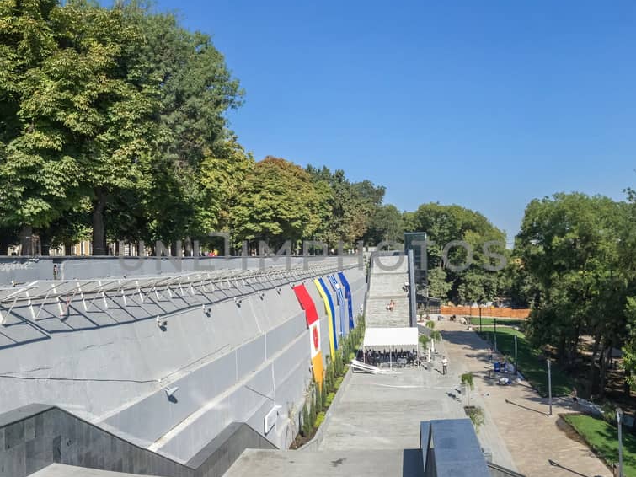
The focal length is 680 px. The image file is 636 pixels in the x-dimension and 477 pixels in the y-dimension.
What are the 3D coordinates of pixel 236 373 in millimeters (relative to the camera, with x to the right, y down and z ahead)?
(-2325, 3836, 19118)

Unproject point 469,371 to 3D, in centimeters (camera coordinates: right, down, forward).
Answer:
(1033, 907, 4629)

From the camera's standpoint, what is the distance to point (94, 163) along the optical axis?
82.2ft

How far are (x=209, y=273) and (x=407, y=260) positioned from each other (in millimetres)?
51717

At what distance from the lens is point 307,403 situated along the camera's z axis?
91.1ft

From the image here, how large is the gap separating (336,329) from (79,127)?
72.2 feet

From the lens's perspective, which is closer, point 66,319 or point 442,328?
point 66,319

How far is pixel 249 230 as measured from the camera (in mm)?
60136

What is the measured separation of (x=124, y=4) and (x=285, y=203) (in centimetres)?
3048

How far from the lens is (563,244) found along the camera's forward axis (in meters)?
42.0

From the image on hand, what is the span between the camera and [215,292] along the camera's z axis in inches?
818

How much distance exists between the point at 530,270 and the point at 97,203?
97.9 feet

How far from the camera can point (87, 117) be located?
24073 millimetres

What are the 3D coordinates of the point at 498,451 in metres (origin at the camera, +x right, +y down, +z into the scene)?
(7.22, 8.55, 27.17)

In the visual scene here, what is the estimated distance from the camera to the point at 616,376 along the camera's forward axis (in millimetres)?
47044

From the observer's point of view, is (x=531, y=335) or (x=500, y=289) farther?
(x=500, y=289)

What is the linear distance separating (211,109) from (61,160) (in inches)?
479

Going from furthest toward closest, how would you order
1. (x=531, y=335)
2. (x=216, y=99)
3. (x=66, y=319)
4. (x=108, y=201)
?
(x=531, y=335), (x=216, y=99), (x=108, y=201), (x=66, y=319)

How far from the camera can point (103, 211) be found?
30.2 metres

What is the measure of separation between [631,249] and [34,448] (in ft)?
109

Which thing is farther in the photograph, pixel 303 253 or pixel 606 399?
pixel 303 253

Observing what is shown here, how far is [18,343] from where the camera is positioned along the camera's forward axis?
10.8 meters

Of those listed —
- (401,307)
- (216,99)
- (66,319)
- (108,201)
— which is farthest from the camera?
(401,307)
